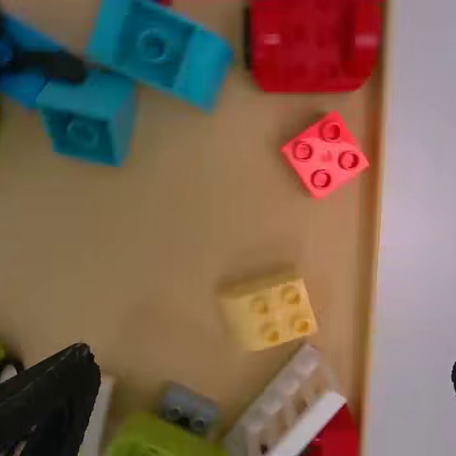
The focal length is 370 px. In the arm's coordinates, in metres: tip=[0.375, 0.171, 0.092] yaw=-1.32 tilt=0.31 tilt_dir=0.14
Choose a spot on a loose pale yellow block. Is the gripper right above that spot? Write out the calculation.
Loose pale yellow block: pixel (270, 311)
Where the gripper would land: (266, 262)
Offset right in the image ≈ 0.002 m
Offset up in the image ≈ -0.022 m
Image right, in the arm's axes = (cos(yaw), sin(yaw)) = (cos(-1.32), sin(-1.32)) = (0.248, -0.969)
Image up, in the arm's axes = (-sin(yaw), cos(yaw)) = (0.969, 0.248)
Move = offset right * image right + offset up * image up = 0.002 * (0.248, -0.969) + (-0.022) * (0.969, 0.248) = (-0.021, -0.007) m
Target = tip + move = (0.375, 0.171) + (-0.021, -0.007) = (0.354, 0.164) m
Length of the move = sqrt((-0.021)^2 + (-0.007)^2) = 0.022 m
Lined up (within 0.02 m)? 0.022 >= 0.02, so no
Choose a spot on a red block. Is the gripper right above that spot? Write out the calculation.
Red block: pixel (327, 154)
Where the gripper would land: (266, 262)
Offset right in the image ≈ 0.029 m
Offset up in the image ≈ 0.059 m
Image right, in the arm's axes = (cos(yaw), sin(yaw)) = (cos(-1.32), sin(-1.32)) = (0.248, -0.969)
Image up, in the arm's axes = (-sin(yaw), cos(yaw)) = (0.969, 0.248)
Move = offset right * image right + offset up * image up = 0.029 * (0.248, -0.969) + 0.059 * (0.969, 0.248) = (0.064, -0.013) m
Target = tip + move = (0.375, 0.171) + (0.064, -0.013) = (0.439, 0.158) m
Length of the move = sqrt(0.064^2 + (-0.013)^2) = 0.065 m
Lined up (within 0.02 m)? 0.065 >= 0.02, so no
